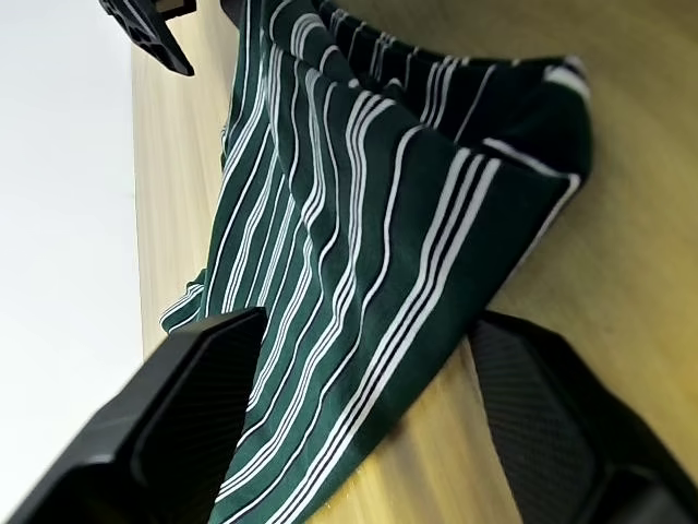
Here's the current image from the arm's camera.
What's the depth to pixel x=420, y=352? Approximately 118mm.
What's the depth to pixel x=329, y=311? Approximately 162mm.
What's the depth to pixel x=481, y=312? Approximately 101mm.
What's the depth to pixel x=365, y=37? Approximately 139mm.
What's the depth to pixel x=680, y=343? Approximately 69mm.
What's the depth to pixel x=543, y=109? Approximately 85mm.
